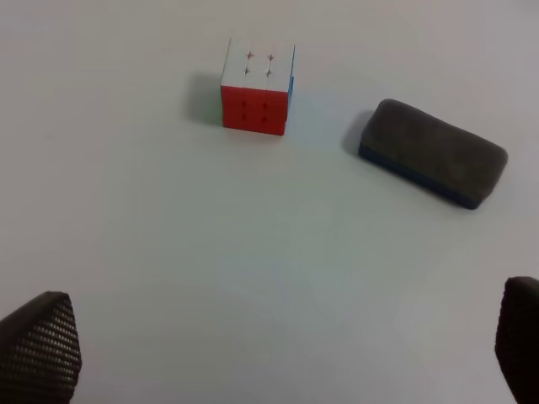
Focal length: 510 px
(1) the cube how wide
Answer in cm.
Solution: ~5.7 centimetres
